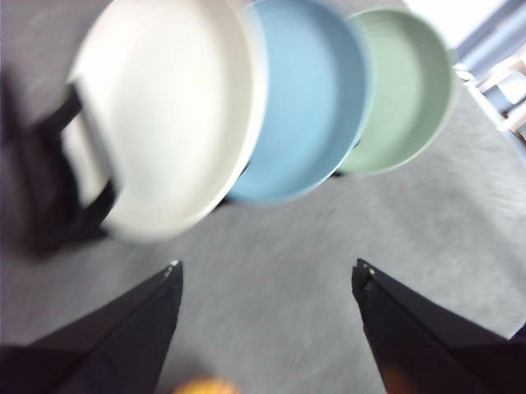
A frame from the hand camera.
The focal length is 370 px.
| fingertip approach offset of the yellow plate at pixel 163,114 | 205 mm |
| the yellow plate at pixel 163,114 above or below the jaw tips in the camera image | above |
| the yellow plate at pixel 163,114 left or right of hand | left |
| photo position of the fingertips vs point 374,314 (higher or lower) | higher |
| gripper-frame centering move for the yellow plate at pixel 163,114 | 89 mm left, then 27 mm up |
